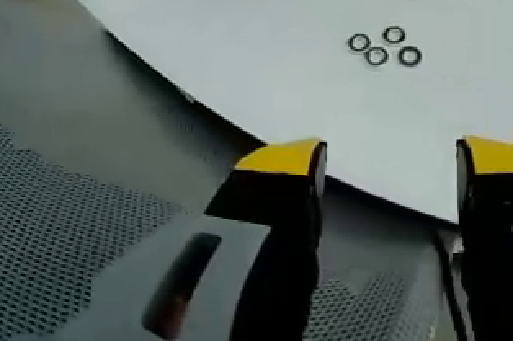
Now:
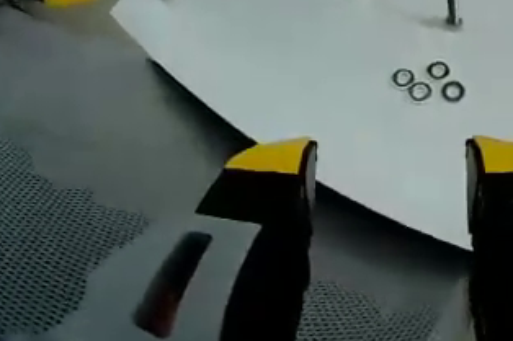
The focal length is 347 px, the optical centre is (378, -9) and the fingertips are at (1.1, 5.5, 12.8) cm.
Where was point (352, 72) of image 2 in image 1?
[307, 37]
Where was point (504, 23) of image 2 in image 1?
out of view
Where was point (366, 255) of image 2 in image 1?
[330, 223]
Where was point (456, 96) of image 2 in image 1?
[412, 60]
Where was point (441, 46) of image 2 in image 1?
[397, 11]
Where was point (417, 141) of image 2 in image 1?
[375, 106]
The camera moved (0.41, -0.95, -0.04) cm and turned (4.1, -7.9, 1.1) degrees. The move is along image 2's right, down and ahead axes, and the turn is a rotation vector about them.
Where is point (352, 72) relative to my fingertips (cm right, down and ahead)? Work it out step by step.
In image 1: (307, 37)
Lens distortion: too large to triangulate
Estimated depth ≈ 30.1 cm
Right of the camera ≈ -2.3 cm
Down from the camera ≈ 7.2 cm
From the fingertips = (right, down, depth) - fingertips = (-2.3, 7.2, 30.1) - (1.1, 5.5, 12.8) = (-3.4, 1.7, 17.3) cm
Between the fingers? no
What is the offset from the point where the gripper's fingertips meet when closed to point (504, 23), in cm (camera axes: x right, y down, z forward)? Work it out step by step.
In image 1: out of view, so can't triangulate
Estimated depth ≈ 30.4 cm
Right of the camera ≈ 11.6 cm
Down from the camera ≈ 3.0 cm
From the fingertips = (right, down, depth) - fingertips = (11.6, 3.0, 30.4) - (1.1, 5.5, 12.8) = (10.5, -2.5, 17.6) cm
Between the fingers? no
